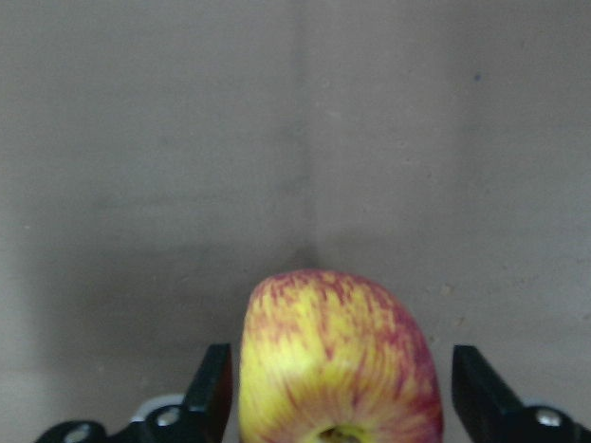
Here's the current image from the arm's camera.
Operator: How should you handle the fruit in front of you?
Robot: Grip it gently but firmly around its sides so it doesn't bruise or slip.
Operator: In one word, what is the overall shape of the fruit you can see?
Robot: Round
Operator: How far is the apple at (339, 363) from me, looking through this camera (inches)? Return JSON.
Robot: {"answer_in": 4.2}
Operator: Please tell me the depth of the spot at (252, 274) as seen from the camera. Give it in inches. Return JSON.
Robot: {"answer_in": 6.3}
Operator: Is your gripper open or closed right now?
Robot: My gripper is open, with its fingers apart on either side of the apple.
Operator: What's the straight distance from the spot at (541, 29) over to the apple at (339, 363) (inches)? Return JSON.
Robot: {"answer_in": 4.9}
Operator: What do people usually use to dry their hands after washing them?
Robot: A towel
